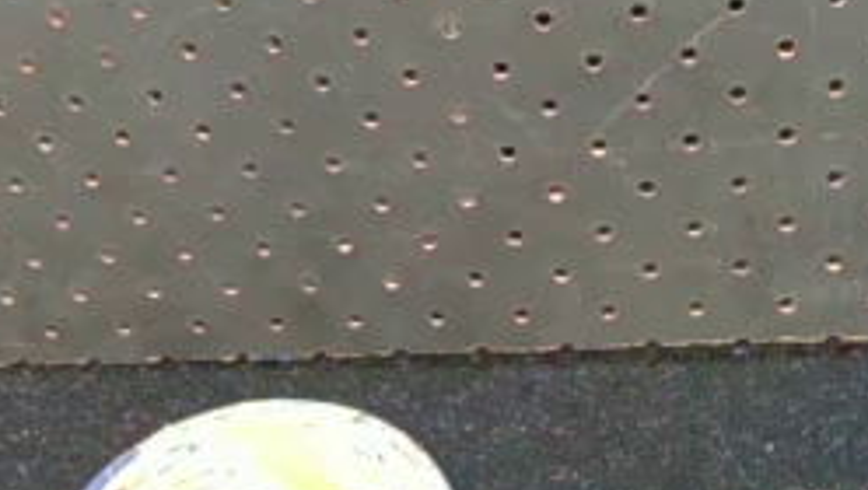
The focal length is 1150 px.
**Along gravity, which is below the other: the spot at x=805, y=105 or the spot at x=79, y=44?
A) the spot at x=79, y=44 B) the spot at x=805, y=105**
B

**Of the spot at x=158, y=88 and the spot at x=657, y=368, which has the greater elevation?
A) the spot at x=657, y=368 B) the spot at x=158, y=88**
B

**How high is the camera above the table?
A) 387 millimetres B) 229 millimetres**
B

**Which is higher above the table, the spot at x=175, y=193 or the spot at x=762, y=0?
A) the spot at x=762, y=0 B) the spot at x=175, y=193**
A

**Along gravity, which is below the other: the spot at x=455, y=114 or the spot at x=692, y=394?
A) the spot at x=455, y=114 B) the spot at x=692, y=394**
B

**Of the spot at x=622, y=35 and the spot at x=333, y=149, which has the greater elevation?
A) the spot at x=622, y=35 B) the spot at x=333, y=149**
A

